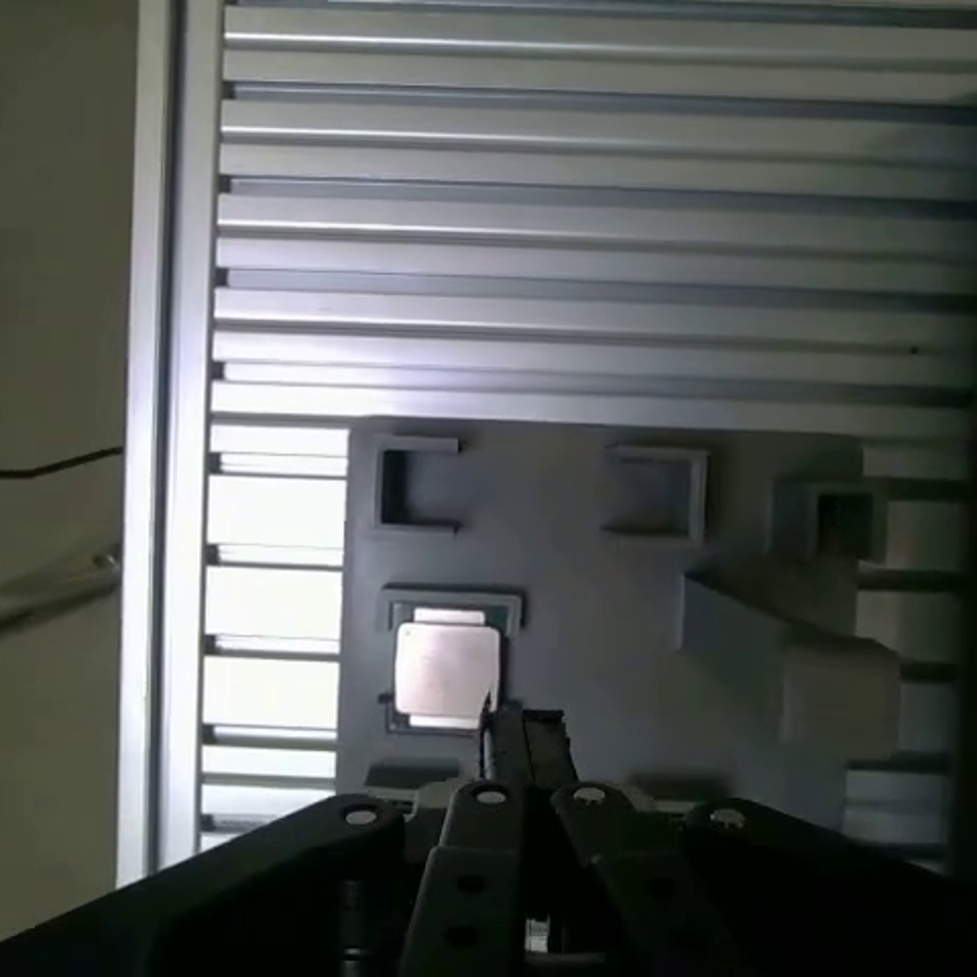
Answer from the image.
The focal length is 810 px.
the cpu at (x=444, y=668) measured width ... 0.044 metres
